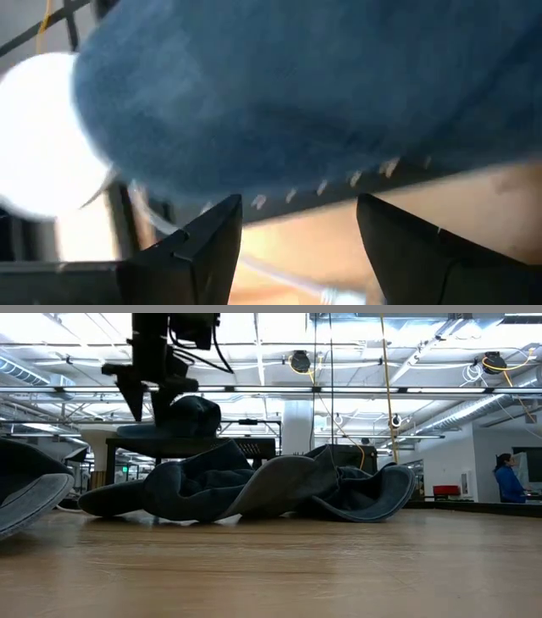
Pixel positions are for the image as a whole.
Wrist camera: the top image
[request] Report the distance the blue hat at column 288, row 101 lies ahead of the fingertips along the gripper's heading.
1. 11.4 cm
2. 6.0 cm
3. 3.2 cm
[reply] 3
